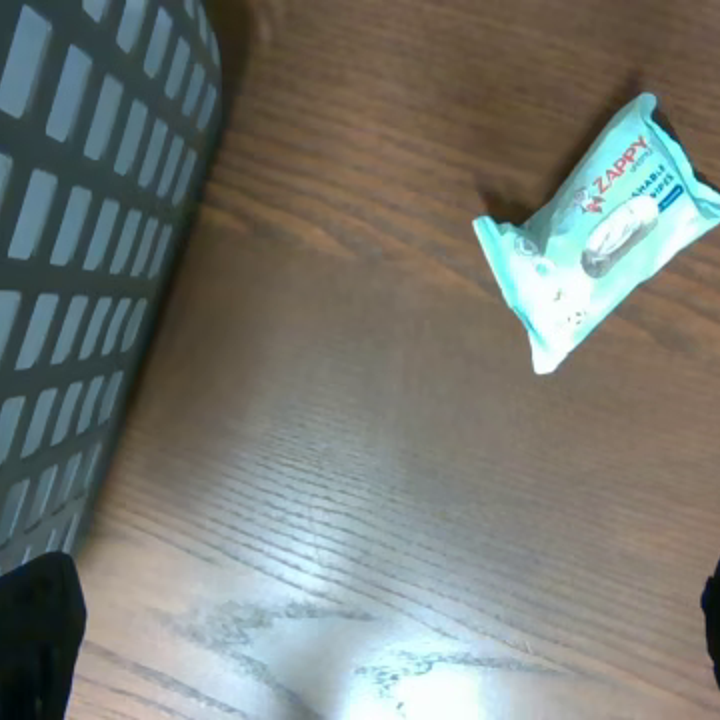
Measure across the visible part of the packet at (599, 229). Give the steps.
Physical size ≈ 10.4 cm
Edge pixels: (507, 300), (688, 163)
Apparent size = √((688 - 507)² + (300 - 163)²) = 227 px
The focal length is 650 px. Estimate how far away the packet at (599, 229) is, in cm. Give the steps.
Depth = focal length × physical size / apparent size = 650 × 10.4 / 227 = 29.8 cm
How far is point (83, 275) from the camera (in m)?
0.243
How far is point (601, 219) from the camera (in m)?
0.298
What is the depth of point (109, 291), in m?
0.273
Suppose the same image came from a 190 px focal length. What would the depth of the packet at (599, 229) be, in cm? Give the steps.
Depth = focal length × physical size / apparent size = 190 × 10.4 / 227 = 8.7 cm
